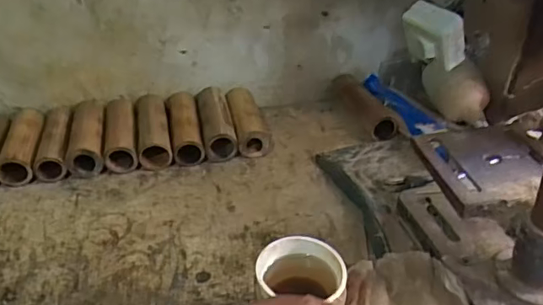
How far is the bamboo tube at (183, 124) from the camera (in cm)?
95.6
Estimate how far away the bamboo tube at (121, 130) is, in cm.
93.1
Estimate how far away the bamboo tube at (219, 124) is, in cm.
95.5
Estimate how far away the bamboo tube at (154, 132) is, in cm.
94.1
